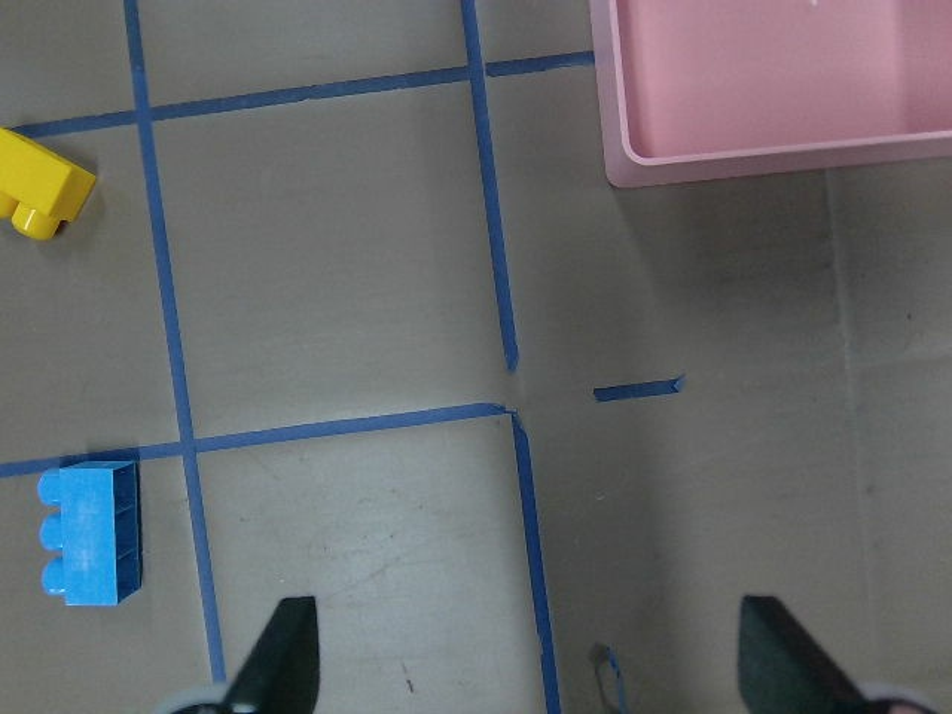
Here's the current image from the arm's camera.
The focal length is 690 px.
Am I to the right of the blue block, meaning I should slide left? Reply YES or NO.
=> YES
How far away along the pointing direction is the blue block from the gripper fingertips? In centimetres, please.
=> 30.1 centimetres
